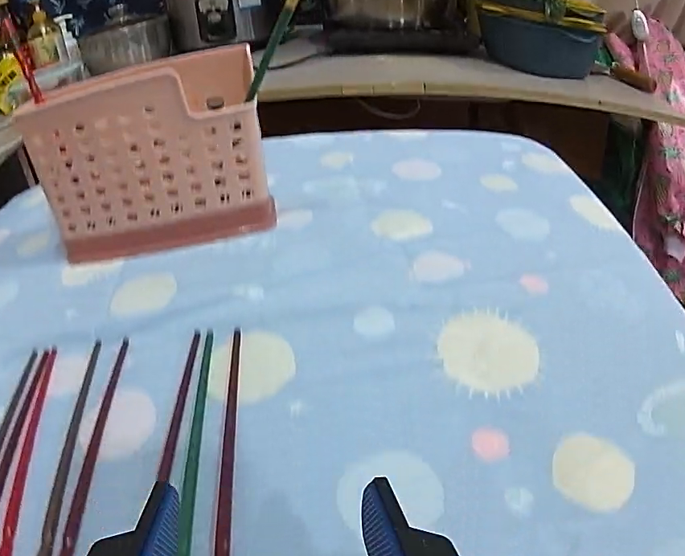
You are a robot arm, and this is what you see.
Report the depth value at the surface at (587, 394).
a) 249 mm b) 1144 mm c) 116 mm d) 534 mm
a
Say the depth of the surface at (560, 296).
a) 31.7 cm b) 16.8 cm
a
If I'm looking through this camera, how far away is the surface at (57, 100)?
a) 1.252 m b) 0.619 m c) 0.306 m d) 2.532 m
c
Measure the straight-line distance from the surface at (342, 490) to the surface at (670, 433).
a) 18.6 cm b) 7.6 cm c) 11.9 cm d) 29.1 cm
a
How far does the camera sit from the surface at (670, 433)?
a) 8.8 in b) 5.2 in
a
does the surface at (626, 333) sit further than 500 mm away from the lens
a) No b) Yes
a
